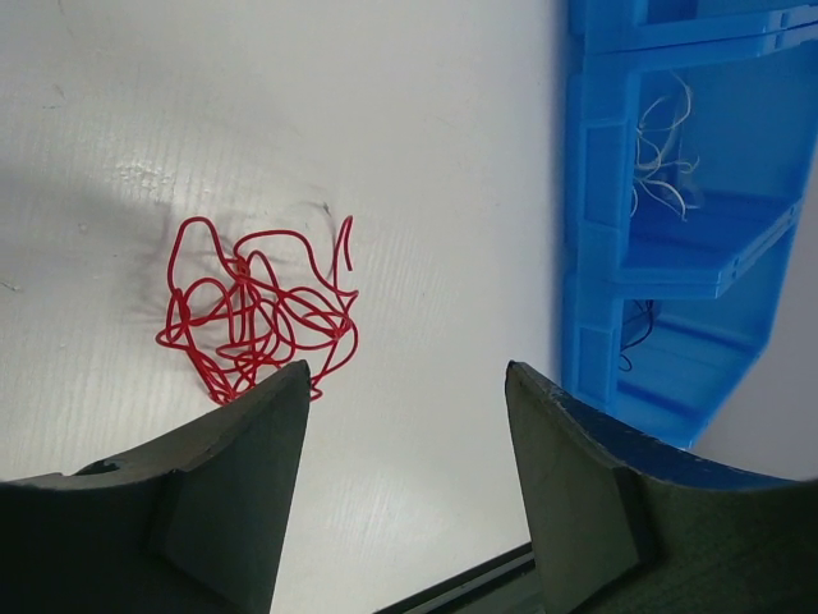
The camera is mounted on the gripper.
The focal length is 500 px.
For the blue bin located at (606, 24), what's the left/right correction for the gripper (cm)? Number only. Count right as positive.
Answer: 11.9
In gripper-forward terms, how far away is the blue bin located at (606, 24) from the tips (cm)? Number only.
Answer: 24.4
